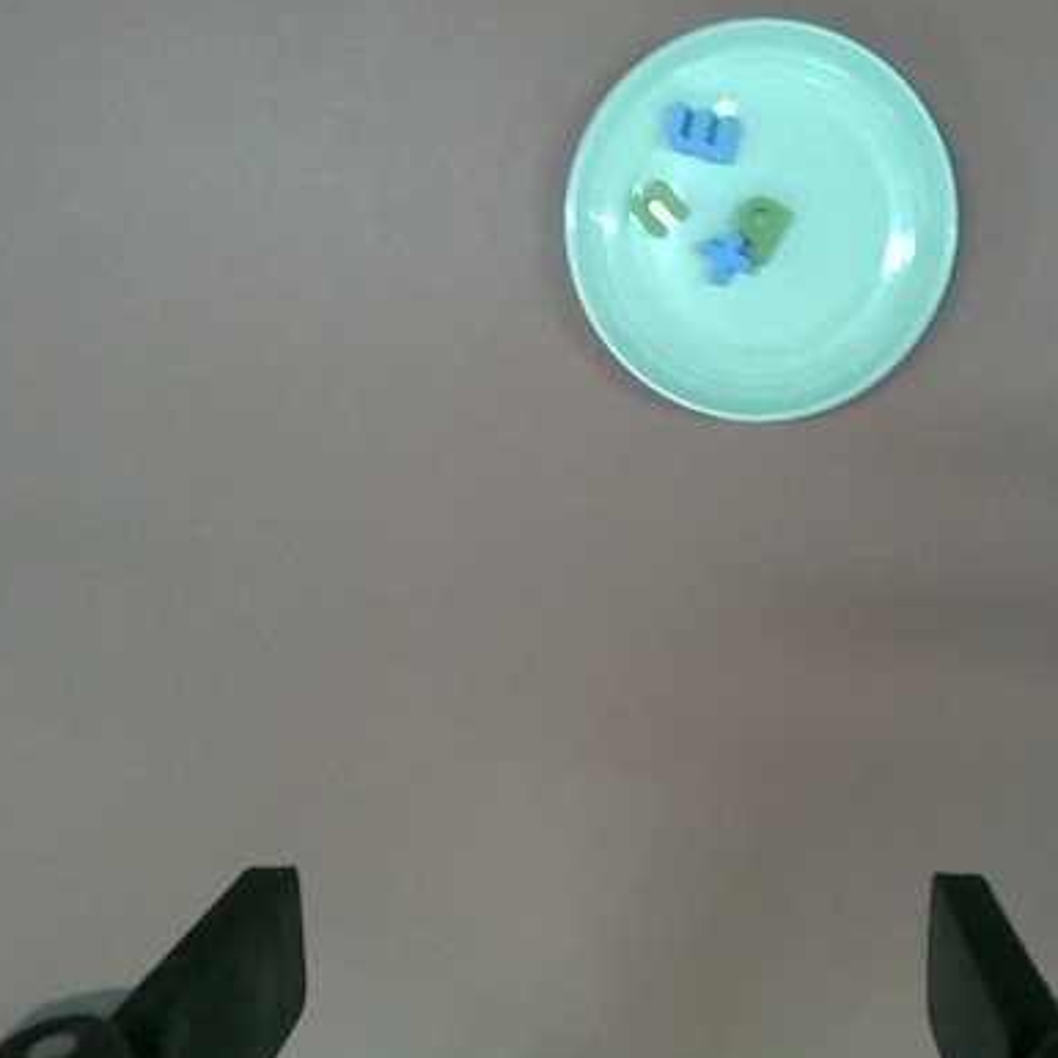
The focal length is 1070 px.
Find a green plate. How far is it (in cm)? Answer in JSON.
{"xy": [792, 339], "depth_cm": 58.0}
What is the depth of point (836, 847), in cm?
65.3
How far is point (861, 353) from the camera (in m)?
0.570
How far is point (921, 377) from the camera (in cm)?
58.8
